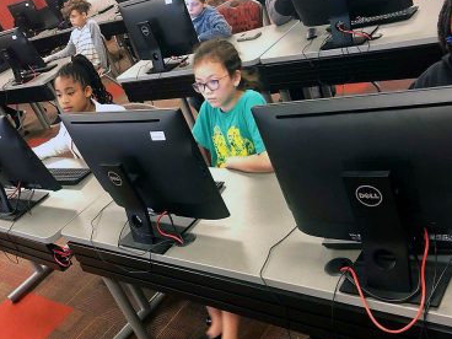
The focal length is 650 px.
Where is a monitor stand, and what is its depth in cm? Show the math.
Pixel: (389, 243)
Edge pixels: (353, 171), (430, 305)
Size in pixels = √((430 - 353)² + (305 - 171)²) = 155 px
Real size ≈ 34.9 cm
Distance = focal length · real size / size in pixels = 650 · 34.9 / 155 = 146.4 cm
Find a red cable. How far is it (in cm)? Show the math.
Pixel: (420, 303)
Edge pixels: (371, 319), (429, 237)
Size in pixels = √((429 - 371)² + (319 - 237)²) = 100 px
Real size ≈ 22.9 cm
Distance = focal length · real size / size in pixels = 650 · 22.9 / 100 = 148.8 cm
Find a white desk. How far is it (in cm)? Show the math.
Pixel: (358, 60)
Edge pixels: (262, 73), (436, 36)
Size in pixels = √((436 - 262)² + (73 - 36)²) = 178 px
Real size ≈ 76.1 cm
Distance = focal length · real size / size in pixels = 650 · 76.1 / 178 = 277.9 cm
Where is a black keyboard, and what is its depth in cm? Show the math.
Pixel: (383, 17)
Edge pixels: (351, 25), (416, 10)
Size in pixels = √((416 - 351)² + (25 - 10)²) = 67 px
Real size ≈ 28.9 cm
Distance = focal length · real size / size in pixels = 650 · 28.9 / 67 = 280.4 cm
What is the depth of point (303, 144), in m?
1.46
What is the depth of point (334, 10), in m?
2.63
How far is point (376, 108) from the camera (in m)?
1.34
